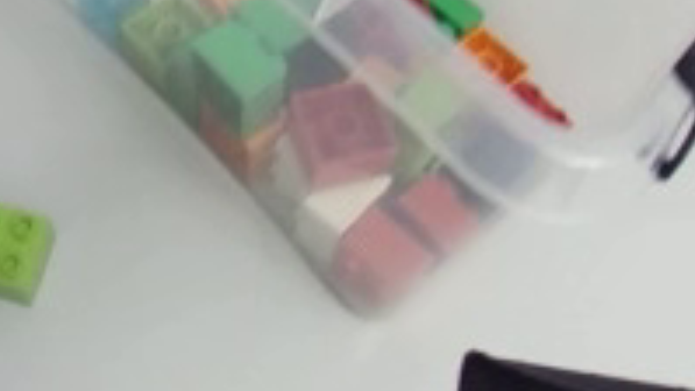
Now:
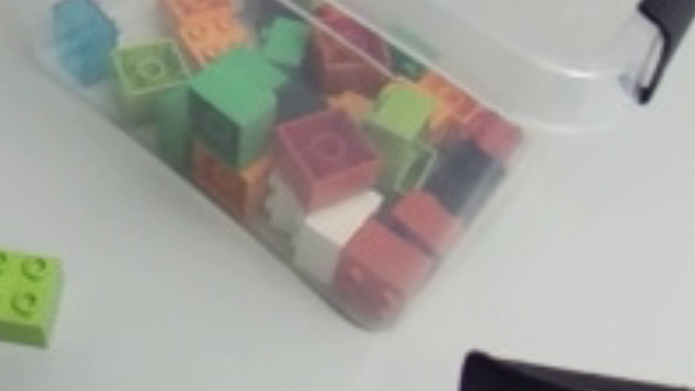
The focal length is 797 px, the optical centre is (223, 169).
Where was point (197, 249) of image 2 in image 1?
[197, 209]
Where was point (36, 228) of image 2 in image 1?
[30, 170]
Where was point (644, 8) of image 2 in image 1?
[680, 70]
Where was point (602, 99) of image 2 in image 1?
[609, 186]
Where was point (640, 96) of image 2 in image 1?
[661, 170]
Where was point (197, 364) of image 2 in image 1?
[181, 335]
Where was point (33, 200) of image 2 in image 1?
[33, 143]
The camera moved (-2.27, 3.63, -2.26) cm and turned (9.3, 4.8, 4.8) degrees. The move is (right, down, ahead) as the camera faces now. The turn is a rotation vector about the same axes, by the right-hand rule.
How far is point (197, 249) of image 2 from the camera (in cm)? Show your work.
Same point in image 1: (197, 209)
Lens distortion: small
With the camera's turn undone = (197, 209) rotated by (-9.3, -4.8, -4.8) degrees = (138, 346)
Disparity in y = 346 − 249 = 97 px
Pixels from centre = 346 − 169 = 177 px
Depth = (focal length × move down − pixels from centre × move ahead) / disparity = (797 × 3.63 − 177 × (-2.26)) / 97 = (2893.11 − (-400.02)) / 97 = 3293.13 / 97 = 33.9 cm
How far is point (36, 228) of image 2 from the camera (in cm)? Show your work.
Same point in image 1: (30, 170)
Lens distortion: small
With the camera's turn undone = (30, 170) rotated by (-9.3, -4.8, -4.8) degrees = (-40, 322)
Disparity in y = 322 − 228 = 94 px
Pixels from centre = 322 − 169 = 153 px
Depth = (focal length × move down − pixels from centre × move ahead) / disparity = (797 × 3.63 − 153 × (-2.26)) / 94 = (2893.11 − (-345.78)) / 94 = 3238.89 / 94 = 34.5 cm
